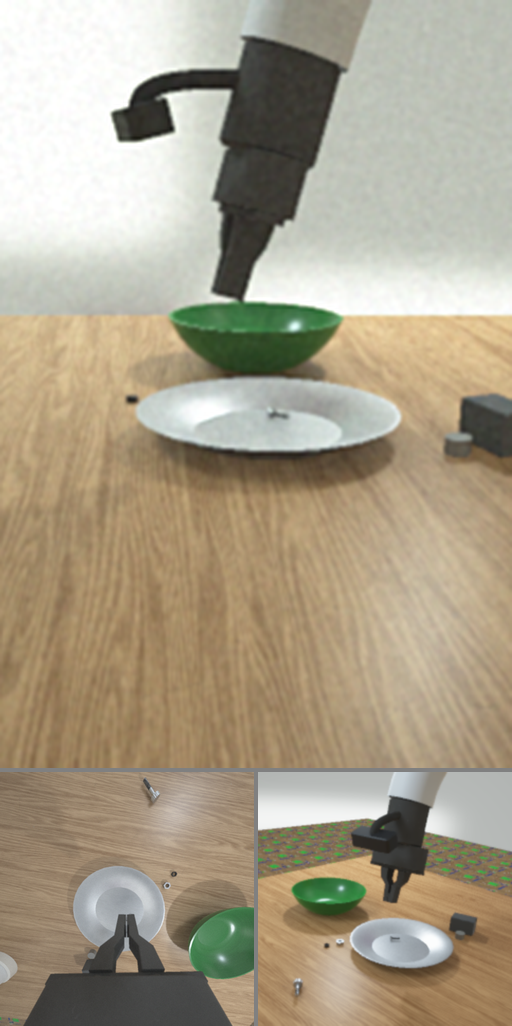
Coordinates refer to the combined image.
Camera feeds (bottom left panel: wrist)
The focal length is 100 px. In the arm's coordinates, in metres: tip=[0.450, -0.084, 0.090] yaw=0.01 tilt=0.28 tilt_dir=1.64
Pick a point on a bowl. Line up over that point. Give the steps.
Bowl: at (223, 943)
Where the gripper would land: (126, 899)
Error right in the picture ≈ 0.235 m
Error up in the picture ≈ -0.112 m
Picture right, in the arm's axes = (cos(yaw), sin(yaw)) = (cos(0.01), sin(0.01)) = (1.000, 0.010)
Picture up, in the arm's axes = (-sin(yaw), cos(yaw)) = (-0.010, 1.000)
Move = error right * picture right + error up * picture up = 0.235 * (1.000, 0.010) + (-0.112) * (-0.010, 1.000) = (0.236, -0.110) m
Target = tip + move = (0.450, -0.084) + (0.236, -0.110) = (0.686, -0.194) m
Length of the move = sqrt(0.236^2 + (-0.110)^2) = 0.260 m
Already lined up (within 0.02 m)? 0.260 >= 0.02, so no
